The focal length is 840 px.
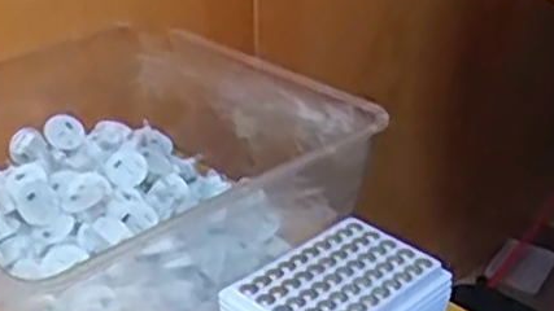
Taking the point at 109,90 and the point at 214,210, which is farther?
the point at 109,90

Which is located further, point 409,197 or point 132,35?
point 409,197

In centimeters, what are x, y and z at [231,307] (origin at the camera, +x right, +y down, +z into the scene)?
(-2.9, 9.7, 53.0)

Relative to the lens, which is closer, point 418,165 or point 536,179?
point 536,179

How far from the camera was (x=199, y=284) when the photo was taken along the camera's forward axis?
23.38 inches

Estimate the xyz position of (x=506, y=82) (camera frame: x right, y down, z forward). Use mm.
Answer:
(318, -102, 1160)

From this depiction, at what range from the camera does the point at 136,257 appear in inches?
22.60

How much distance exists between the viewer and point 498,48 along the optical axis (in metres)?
1.119

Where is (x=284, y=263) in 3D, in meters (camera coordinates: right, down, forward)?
(0.005, 0.071, 0.547)

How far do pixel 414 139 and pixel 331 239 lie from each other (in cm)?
83.4

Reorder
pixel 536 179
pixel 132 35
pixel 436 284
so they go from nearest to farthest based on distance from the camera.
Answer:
pixel 436 284, pixel 132 35, pixel 536 179

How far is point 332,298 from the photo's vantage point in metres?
0.517

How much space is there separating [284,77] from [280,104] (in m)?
0.023

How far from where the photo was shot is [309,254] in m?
0.556

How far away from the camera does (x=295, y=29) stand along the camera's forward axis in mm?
969

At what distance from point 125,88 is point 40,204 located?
0.588ft

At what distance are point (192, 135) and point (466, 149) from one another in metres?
0.681

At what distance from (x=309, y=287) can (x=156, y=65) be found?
1.000 ft

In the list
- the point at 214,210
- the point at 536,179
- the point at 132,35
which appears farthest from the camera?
the point at 536,179

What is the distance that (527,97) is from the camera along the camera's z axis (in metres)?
1.154

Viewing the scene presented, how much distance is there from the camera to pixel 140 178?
2.146 feet

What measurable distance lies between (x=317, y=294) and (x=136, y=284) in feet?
0.425

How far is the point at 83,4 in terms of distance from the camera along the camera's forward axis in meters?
0.736
